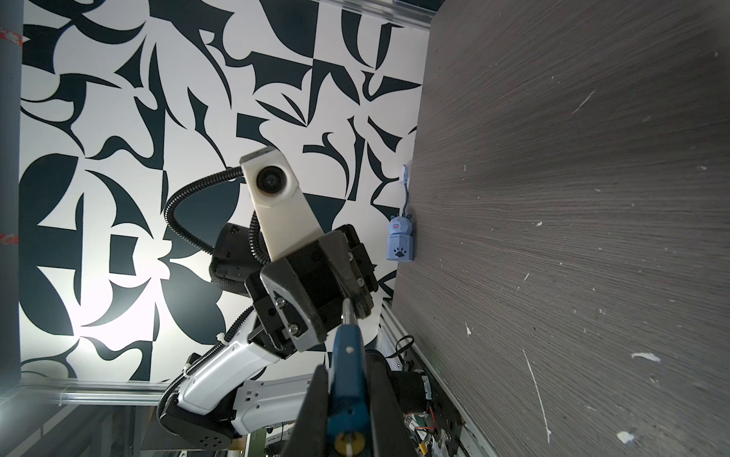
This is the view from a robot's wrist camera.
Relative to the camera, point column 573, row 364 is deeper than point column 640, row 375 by 44 millimetres.
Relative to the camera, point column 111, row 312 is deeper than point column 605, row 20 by 421 millimetres.
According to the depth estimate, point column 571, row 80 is 266 millimetres from the camera.
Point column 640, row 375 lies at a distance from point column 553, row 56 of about 304 millimetres.
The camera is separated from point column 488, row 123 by 388 millimetres.
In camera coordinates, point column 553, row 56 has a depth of 290 millimetres.
